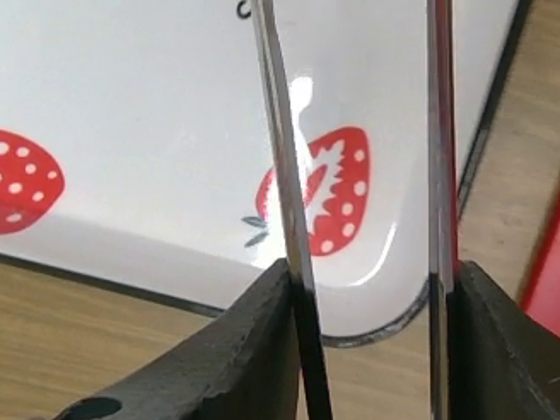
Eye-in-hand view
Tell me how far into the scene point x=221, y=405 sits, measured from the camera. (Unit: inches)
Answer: Approximately 3.0 in
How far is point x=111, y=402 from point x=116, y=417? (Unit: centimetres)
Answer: Approximately 0.7 cm
